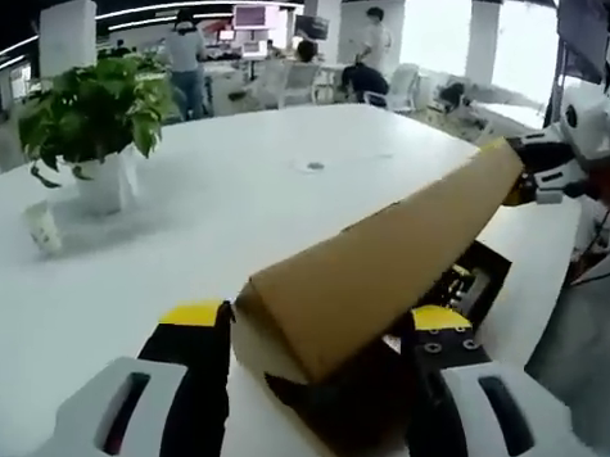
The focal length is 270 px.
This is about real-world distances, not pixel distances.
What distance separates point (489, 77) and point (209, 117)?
4.95 m

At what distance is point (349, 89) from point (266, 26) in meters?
1.39

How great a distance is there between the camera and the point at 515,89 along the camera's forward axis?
335.0cm

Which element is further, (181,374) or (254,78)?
(254,78)

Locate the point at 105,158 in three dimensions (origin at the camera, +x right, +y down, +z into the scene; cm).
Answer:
(-36.0, -11.1, 38.3)

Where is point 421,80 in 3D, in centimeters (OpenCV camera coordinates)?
(223.6, -274.2, 426.6)

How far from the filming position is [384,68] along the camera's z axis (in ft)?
10.22

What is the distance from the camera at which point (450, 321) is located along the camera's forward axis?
0.305 feet

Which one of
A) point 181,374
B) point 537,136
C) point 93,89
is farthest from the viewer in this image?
point 93,89

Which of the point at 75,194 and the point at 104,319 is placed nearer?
the point at 104,319

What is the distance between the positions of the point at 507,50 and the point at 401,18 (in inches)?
102.21

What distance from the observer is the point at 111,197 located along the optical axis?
44.3 cm

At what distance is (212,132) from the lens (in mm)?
851

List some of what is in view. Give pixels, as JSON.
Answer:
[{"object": "cardboard lid", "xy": [388, 258]}]

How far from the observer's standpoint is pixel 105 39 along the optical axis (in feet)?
12.20

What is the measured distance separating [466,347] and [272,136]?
0.83 metres

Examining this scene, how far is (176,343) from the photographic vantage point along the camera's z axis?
80 mm

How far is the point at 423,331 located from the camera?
87 mm
